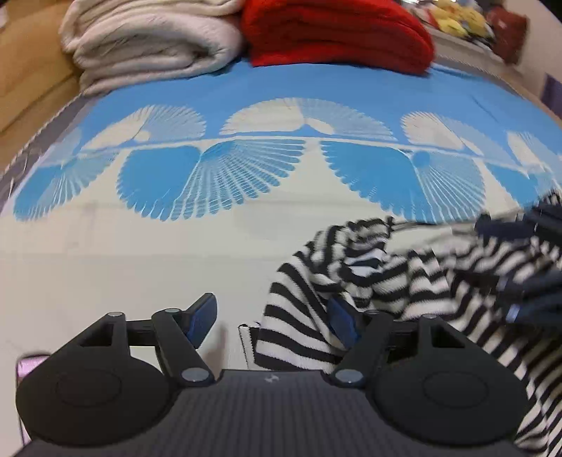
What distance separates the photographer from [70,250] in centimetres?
25.1

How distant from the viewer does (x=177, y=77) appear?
1.943 feet

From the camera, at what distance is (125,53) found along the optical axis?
0.538 metres

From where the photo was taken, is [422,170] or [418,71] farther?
[418,71]

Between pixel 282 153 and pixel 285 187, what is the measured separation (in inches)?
2.76

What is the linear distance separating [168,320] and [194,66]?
703 millimetres

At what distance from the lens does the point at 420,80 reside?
578mm

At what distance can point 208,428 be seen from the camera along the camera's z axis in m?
0.042

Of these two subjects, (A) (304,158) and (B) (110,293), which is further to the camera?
(A) (304,158)

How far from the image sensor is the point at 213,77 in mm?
569

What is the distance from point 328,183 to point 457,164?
9.18 inches

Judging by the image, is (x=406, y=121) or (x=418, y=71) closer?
(x=406, y=121)

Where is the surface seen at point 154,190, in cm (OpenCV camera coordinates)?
(-15.2, -5.7, 30.6)

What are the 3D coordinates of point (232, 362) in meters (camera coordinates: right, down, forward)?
(-0.031, 0.097, 0.181)

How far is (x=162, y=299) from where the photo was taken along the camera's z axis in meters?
0.215

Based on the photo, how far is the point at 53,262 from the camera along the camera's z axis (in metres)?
0.241

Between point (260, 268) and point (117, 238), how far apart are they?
170 mm

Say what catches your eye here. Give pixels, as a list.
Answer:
- crumpled black-and-white striped knit garment (397,281)
